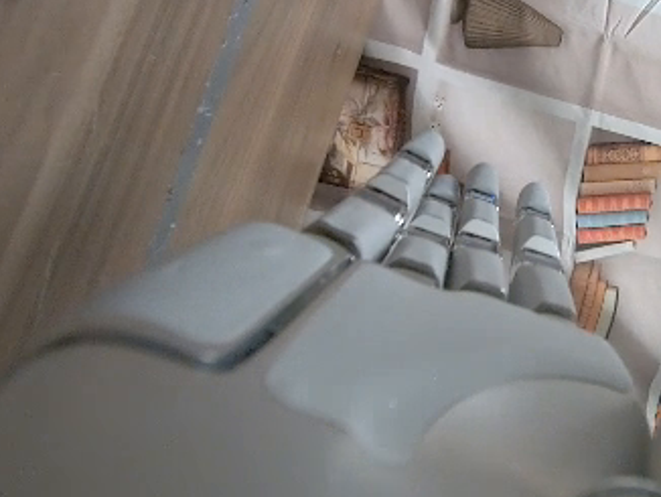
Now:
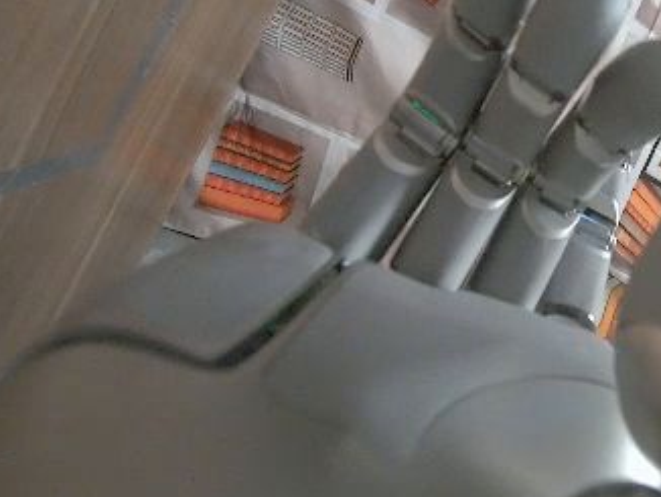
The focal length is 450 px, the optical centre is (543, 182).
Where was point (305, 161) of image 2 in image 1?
hidden
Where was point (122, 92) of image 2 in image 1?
out of view
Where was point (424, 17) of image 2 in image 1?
hidden
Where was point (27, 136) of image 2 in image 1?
out of view
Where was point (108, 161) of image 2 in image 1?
out of view
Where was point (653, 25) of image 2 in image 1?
out of view
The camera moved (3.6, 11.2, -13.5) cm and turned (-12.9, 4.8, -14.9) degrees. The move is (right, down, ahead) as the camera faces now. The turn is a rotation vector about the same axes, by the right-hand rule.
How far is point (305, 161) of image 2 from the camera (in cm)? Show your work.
Same point in image 1: hidden, so can't triangulate
Depth by eye ≈ 67.2 cm
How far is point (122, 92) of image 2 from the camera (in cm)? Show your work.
Same point in image 1: out of view, so can't triangulate
Depth by eye ≈ 36.0 cm
